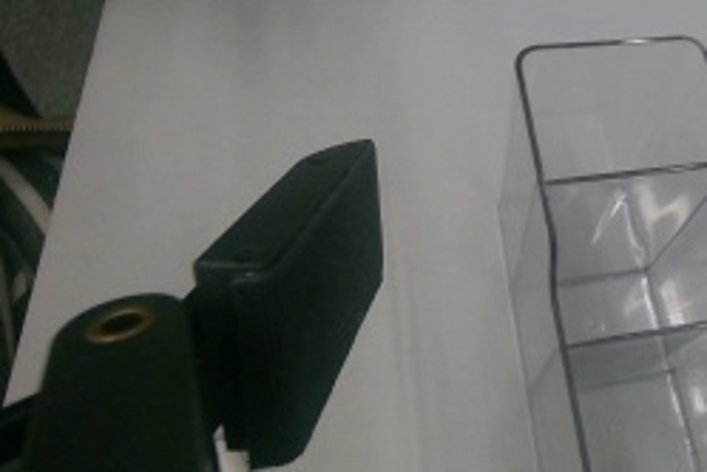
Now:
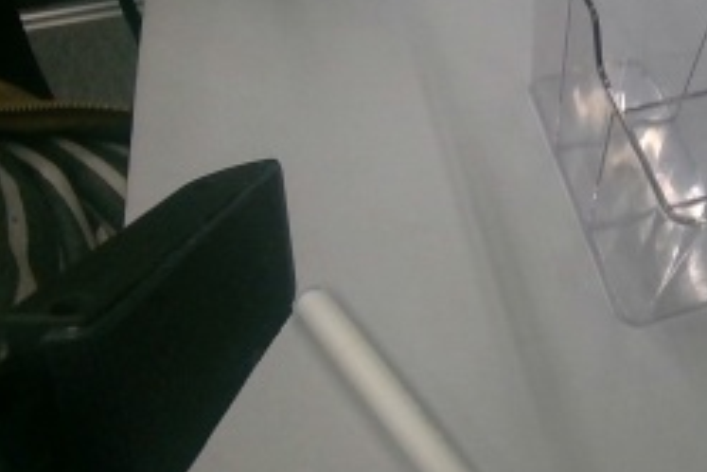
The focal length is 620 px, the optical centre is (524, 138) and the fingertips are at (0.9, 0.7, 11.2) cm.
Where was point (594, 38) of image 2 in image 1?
[550, 261]
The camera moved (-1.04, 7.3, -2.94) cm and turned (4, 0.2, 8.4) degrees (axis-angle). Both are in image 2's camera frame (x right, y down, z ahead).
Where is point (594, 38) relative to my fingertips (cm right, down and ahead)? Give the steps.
Same point in image 1: (550, 261)
Lens distortion: small
Without the rotation = (550, 261) rotated by (-4, -0.2, -8.4) degrees = (569, 301)
Parallax in y = 301 - 38 = 263 px
Pixels from centre = 301 - 138 = 163 px
Depth = (focal length * move down - pixels from centre * move ahead) / parallax = (620 * 7.3 - 163 * (-2.94)) / 263 = (4526 - (-479.22)) / 263 = 5005.22 / 263 = 19.0 cm
Right of the camera = (x - centre x) * depth / focal length = (594 - 524) * 19.0 / 620 = 2.1 cm
Down from the camera = (y - centre y) * depth / focal length = (38 - 138) * 19.0 / 620 = -3.1 cm
From the fingertips = (right, down, depth) - fingertips = (2.1, -3.1, 19.0) - (0.9, 0.7, 11.2) = (1.2, -3.8, 7.8) cm
Is that point where the fingertips would close? no
